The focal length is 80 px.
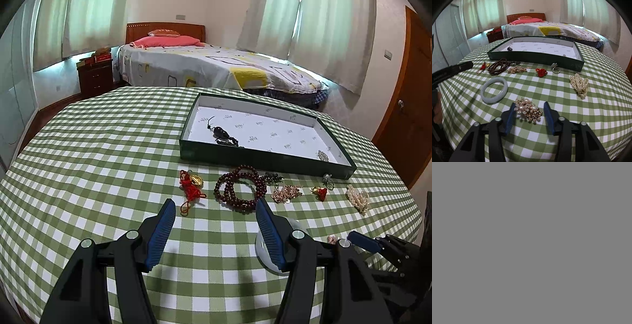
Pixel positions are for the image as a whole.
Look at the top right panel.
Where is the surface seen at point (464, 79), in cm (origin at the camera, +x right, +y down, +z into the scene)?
(-24.1, -2.4, 21.1)

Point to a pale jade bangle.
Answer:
(494,89)

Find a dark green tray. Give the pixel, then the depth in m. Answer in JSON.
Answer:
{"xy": [535, 58], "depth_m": 0.201}

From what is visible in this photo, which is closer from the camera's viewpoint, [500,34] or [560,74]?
[560,74]

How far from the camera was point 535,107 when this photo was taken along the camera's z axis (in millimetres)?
113

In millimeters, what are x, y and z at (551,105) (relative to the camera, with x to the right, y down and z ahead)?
(38, 34, 127)

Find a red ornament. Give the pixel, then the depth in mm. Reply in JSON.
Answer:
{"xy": [541, 72], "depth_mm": 171}

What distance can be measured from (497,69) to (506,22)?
243.1 cm

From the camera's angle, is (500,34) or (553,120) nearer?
(553,120)

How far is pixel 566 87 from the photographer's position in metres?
0.148

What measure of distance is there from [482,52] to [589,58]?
0.552 metres

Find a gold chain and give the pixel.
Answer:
(518,69)

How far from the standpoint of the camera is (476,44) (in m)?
1.775

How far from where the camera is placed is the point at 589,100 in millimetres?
119

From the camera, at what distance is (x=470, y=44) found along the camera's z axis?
1.665 meters

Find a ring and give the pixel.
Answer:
[556,70]

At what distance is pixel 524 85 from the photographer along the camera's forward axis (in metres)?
0.162

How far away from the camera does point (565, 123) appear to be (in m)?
0.066

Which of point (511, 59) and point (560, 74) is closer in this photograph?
point (560, 74)

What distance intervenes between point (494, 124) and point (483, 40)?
2.726 metres

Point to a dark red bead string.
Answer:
(498, 67)

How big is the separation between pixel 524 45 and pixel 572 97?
0.992 ft

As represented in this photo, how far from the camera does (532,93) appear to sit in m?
0.148
